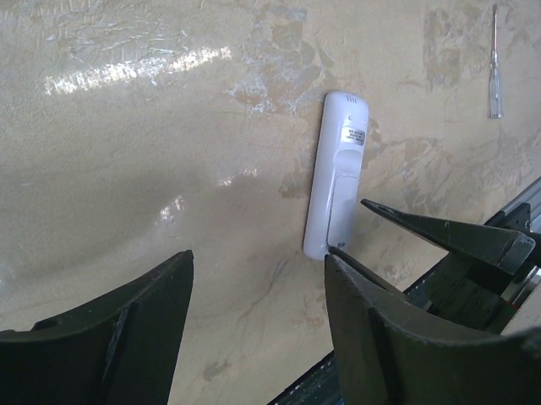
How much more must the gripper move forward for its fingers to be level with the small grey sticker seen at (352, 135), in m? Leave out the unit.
0.140
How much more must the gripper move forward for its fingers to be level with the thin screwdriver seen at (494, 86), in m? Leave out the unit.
0.322
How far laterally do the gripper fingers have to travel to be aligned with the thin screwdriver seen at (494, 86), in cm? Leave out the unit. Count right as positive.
30.0
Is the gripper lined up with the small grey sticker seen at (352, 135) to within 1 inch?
No
